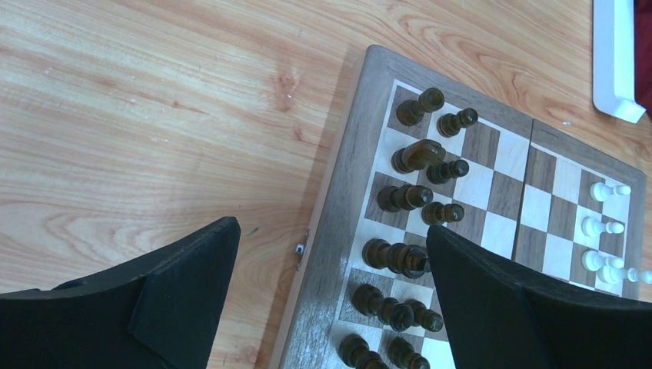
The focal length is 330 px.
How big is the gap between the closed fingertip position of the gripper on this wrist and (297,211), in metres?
0.069

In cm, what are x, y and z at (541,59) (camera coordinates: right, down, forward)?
(19.3, -11.8, 30.2)

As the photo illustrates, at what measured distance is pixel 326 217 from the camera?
19.6 cm

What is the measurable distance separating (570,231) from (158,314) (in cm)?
29.0

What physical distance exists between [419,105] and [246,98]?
0.108m

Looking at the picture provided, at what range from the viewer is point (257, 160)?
210mm

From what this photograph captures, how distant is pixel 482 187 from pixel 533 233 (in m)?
0.056

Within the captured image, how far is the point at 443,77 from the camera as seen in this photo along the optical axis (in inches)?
9.13

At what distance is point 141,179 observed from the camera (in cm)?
18.8

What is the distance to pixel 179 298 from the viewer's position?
0.313 feet

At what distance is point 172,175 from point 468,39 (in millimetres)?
252

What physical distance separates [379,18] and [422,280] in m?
0.192

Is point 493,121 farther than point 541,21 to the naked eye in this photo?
No

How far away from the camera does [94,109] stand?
183mm

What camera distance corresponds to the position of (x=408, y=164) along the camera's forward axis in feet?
0.641

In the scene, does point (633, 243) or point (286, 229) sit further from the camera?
point (633, 243)

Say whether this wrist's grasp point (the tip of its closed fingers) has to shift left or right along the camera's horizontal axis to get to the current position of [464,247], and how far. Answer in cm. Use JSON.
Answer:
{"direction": "right", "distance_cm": 4.4}

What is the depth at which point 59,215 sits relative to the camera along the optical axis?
0.173m

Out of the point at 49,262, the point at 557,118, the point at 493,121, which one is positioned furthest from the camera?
the point at 557,118

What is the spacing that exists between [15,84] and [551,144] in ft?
1.151

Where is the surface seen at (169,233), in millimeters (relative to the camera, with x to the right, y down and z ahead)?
(-93, 26, 190)

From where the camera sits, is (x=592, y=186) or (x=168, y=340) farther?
(x=592, y=186)

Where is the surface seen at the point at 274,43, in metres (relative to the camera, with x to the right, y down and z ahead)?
(-0.039, -0.096, 0.221)

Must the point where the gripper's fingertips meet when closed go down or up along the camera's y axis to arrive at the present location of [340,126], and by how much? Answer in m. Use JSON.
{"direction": "up", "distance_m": 0.059}

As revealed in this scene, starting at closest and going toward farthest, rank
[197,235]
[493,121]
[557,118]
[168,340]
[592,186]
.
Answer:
[168,340] → [197,235] → [493,121] → [592,186] → [557,118]

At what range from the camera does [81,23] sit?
0.185 metres

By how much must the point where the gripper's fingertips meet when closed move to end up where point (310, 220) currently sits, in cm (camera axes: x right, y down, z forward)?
(-1.3, 0.2, 6.5)
